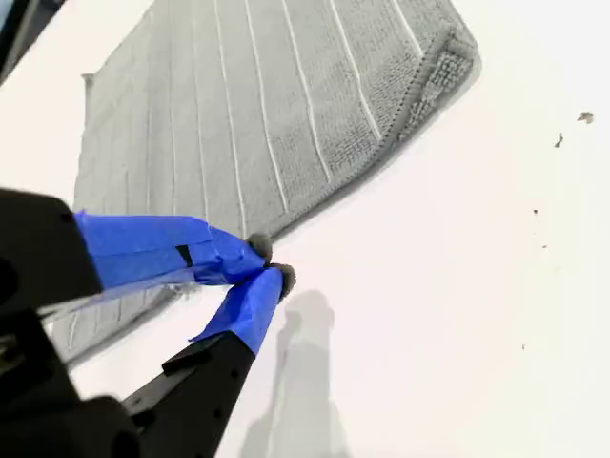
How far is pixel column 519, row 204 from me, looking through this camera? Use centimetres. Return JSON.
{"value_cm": 11.6}
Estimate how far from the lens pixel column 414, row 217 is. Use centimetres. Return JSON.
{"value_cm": 13.6}
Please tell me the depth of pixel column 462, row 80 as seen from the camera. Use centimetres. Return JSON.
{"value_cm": 14.3}
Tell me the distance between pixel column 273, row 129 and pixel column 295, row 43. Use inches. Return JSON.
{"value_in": 1.8}
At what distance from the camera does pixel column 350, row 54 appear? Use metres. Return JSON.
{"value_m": 0.180}
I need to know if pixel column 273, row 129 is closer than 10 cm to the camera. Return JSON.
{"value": false}
